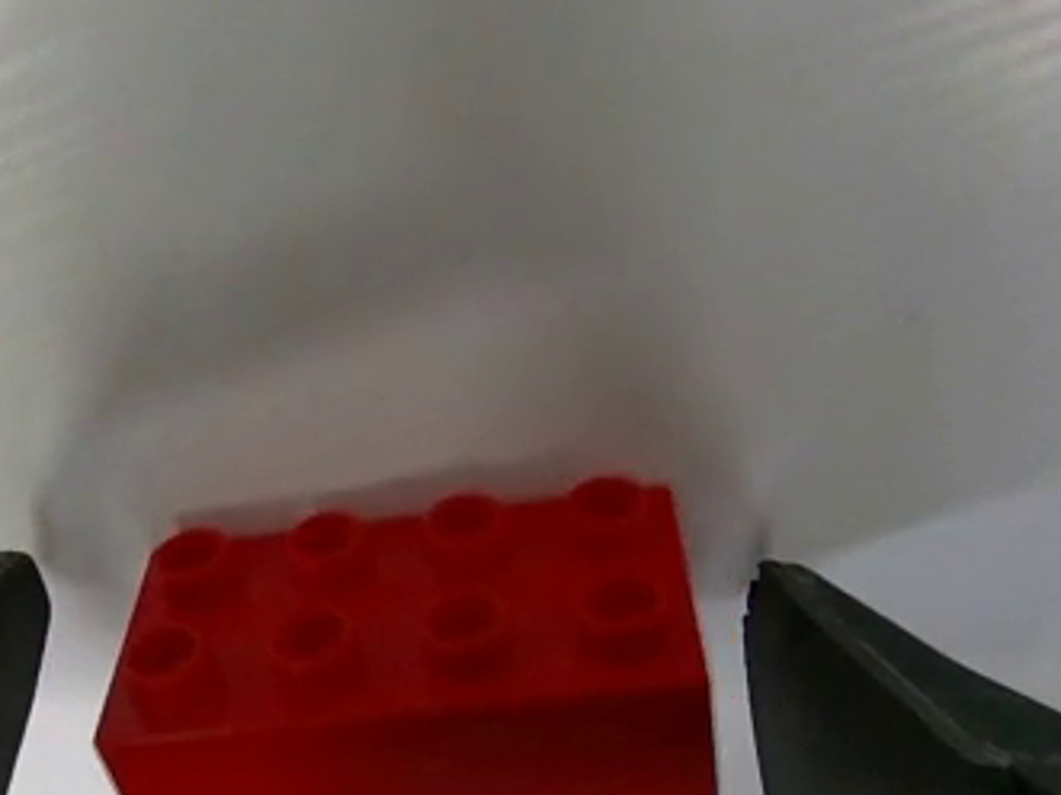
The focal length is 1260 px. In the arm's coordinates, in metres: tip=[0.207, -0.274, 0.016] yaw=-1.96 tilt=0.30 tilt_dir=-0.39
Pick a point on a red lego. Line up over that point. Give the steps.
Red lego: at (469, 661)
Going straight down, the gripper lands at: (372, 591)
Gap right in the image ≈ 0.011 m
Gap up in the image ≈ 0.009 m (measured in the arm's xy plane; from this camera angle, the point appears below the landing spot)
Image right, in the arm's axes = (cos(yaw), sin(yaw)) = (cos(-1.96), sin(-1.96)) = (-0.379, -0.925)
Image up, in the arm's axes = (-sin(yaw), cos(yaw)) = (0.925, -0.379)
Move = gap right · image right + gap up · image up = 0.011 · (-0.379, -0.925) + 0.009 · (0.925, -0.379) = (0.004, -0.014) m
Goal = tip + move = (0.207, -0.274) + (0.004, -0.014) = (0.211, -0.288) m
Distance to move = √(0.004² + (-0.014)²) = 0.015 m
Lined up to begin with (within 0.02 m)? 0.015 < 0.02, so yes
